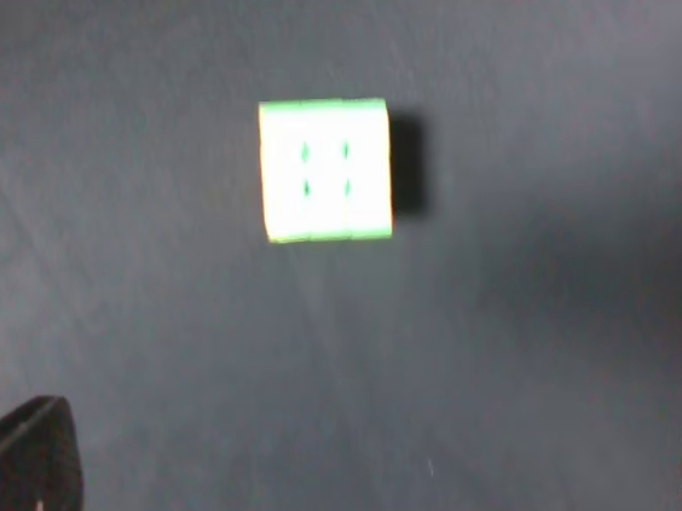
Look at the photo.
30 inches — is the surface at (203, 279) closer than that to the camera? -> yes
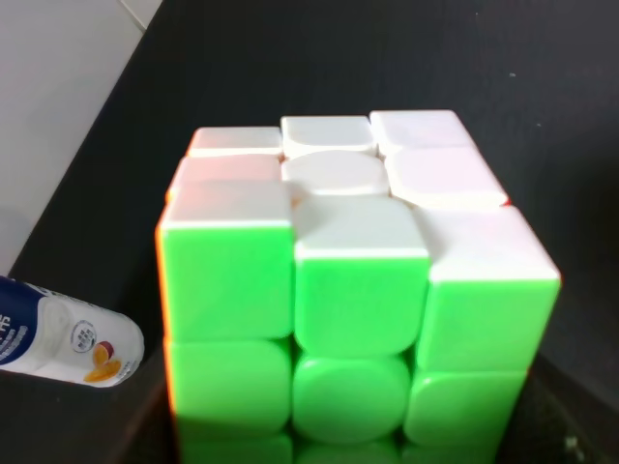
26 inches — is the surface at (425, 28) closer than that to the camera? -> yes
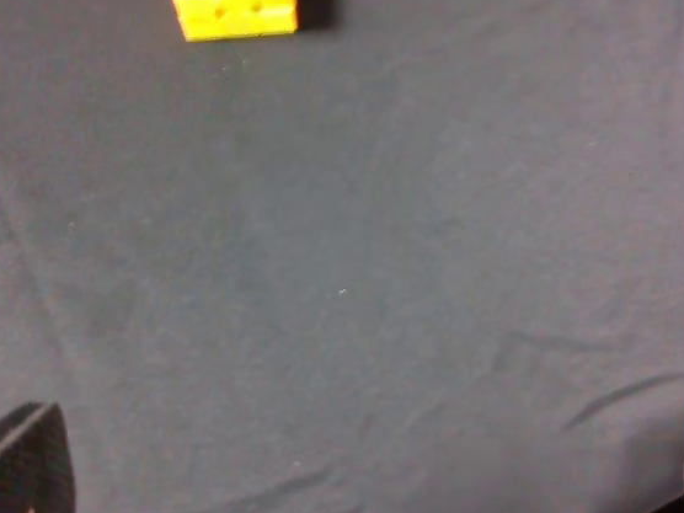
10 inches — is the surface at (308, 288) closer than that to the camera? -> no
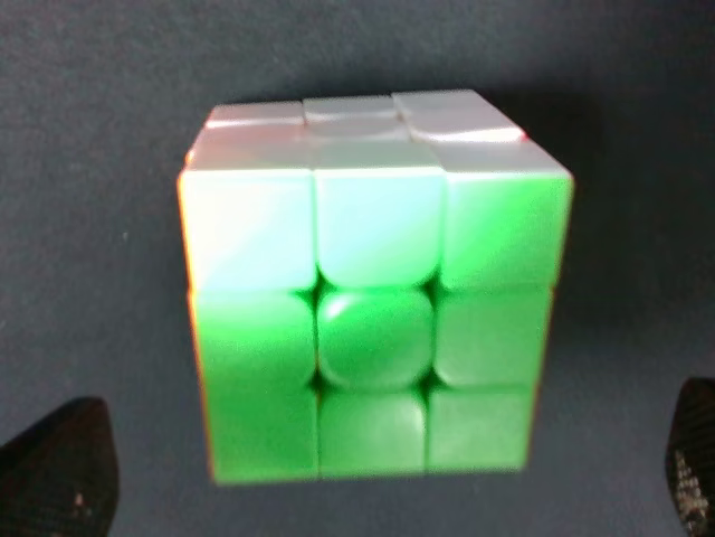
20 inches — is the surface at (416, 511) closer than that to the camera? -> yes
